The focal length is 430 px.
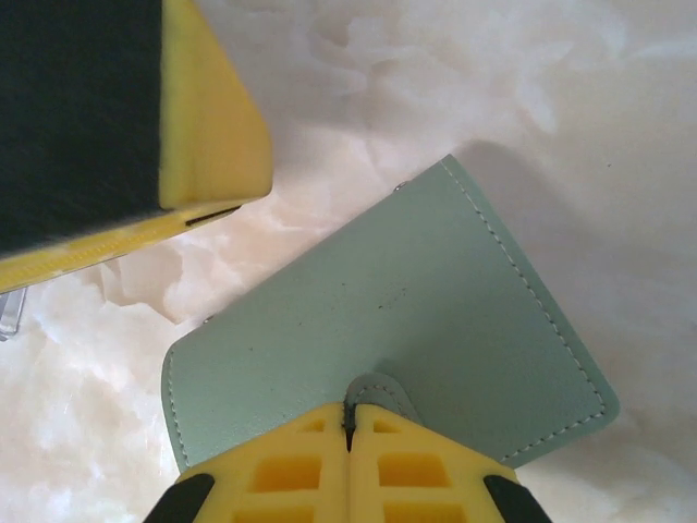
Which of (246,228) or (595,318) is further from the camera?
(246,228)

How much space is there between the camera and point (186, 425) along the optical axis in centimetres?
12.7

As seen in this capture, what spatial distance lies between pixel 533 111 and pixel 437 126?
27 mm

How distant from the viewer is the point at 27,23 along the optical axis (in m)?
0.05

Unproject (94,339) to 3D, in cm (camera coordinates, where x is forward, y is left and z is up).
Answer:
(16.4, 9.8, -2.8)

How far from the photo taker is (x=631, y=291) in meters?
0.11

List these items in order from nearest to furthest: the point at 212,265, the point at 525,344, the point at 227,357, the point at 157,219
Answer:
the point at 157,219 → the point at 525,344 → the point at 227,357 → the point at 212,265

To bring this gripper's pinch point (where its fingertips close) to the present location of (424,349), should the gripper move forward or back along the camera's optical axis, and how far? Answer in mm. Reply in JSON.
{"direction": "forward", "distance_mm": 18}

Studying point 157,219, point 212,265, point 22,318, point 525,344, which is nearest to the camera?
point 157,219

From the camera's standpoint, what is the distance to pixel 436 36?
129 millimetres

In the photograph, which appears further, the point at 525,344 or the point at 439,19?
the point at 439,19

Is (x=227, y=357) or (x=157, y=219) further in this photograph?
(x=227, y=357)

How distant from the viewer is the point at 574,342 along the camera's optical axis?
10.1 cm

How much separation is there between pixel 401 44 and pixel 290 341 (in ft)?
0.32

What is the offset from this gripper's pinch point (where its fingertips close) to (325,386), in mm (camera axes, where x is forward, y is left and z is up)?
(25, 7, 2)

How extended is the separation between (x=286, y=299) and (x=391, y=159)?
0.173 feet

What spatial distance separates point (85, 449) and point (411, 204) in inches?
6.02

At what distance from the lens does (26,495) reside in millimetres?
170

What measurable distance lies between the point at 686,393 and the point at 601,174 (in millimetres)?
59

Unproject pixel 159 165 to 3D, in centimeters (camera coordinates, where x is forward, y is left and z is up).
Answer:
(6.1, 2.7, 1.4)

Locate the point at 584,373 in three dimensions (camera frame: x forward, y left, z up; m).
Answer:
(0.100, -0.055, -0.025)

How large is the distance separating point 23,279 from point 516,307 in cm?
10.9

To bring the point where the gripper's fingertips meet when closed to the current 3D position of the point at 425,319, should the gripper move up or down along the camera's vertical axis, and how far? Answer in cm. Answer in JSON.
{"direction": "up", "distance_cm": 2.1}

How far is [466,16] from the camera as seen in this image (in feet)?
0.41

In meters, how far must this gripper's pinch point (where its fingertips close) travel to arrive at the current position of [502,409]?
0.04

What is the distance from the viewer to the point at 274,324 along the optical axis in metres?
0.13

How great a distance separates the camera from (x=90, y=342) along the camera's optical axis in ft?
0.54
